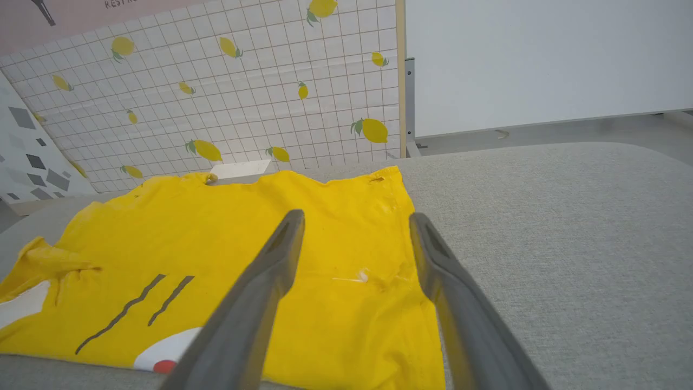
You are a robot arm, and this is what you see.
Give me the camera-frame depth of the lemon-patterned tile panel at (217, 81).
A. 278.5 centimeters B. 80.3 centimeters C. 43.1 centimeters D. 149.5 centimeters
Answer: B
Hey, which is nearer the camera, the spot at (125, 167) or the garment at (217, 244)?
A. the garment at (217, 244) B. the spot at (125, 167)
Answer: A
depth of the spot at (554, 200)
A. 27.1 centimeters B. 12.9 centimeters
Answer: A
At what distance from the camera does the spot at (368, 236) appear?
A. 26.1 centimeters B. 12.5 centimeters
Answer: A
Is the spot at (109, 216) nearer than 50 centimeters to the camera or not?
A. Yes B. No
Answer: A
